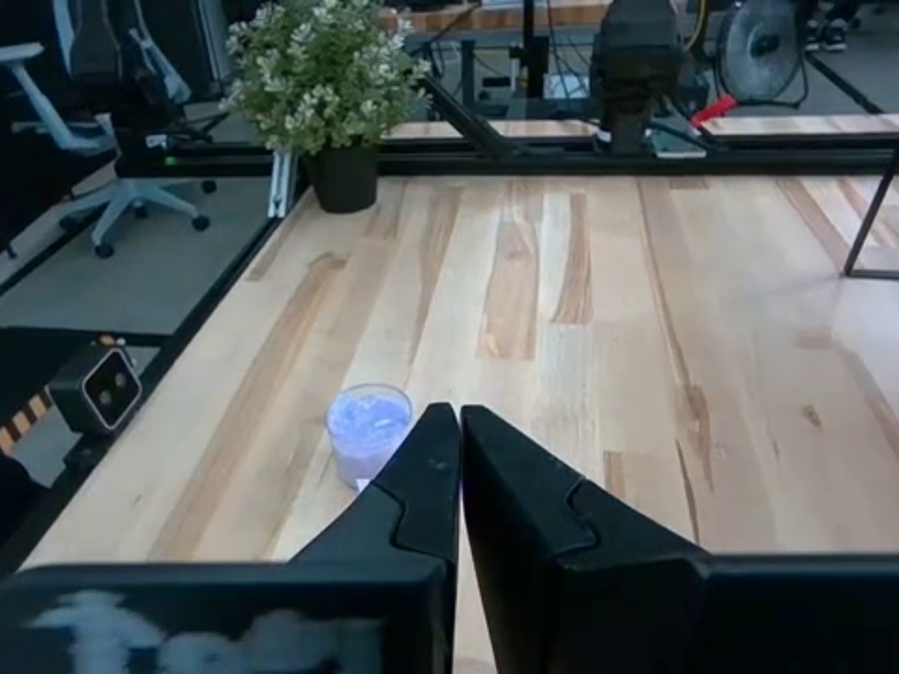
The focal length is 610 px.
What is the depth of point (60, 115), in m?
2.250
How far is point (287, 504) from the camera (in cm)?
36.0
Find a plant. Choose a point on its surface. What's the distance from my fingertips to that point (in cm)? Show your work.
Where the fingertips would meet: pixel (470, 441), depth ≈ 10.9 cm
Plant: pixel (324, 94), depth ≈ 53.4 cm
Forward = object depth - fingertip depth = 53.4 - 10.9 = 42.5 cm
Right of the fingertips ≈ -8.6 cm
Down from the fingertips ≈ -23.1 cm
Total distance = √(forward² + right² + down²) = √(42.5² + (-8.6)² + (-23.1)²) = 49.1 cm
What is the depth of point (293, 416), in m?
0.418
